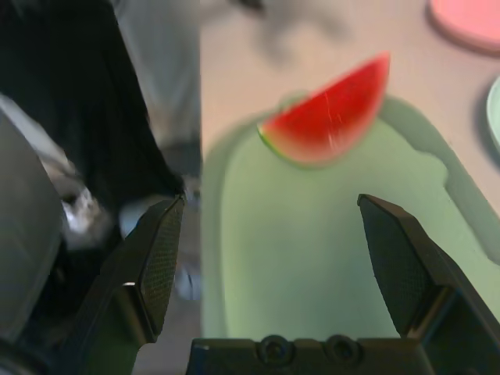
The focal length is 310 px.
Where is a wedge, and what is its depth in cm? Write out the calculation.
Pixel: (331, 112)
Opposite edges: (278, 151), (385, 88)
Apparent span = √((385 - 278)² + (151 - 88)²) = 124 px
Physical span ≈ 10.8 cm
Depth = focal length × physical span / apparent span = 310 × 10.8 / 124 = 27.0 cm
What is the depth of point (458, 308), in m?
0.075
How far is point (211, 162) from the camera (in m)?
0.308
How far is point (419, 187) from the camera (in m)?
0.241
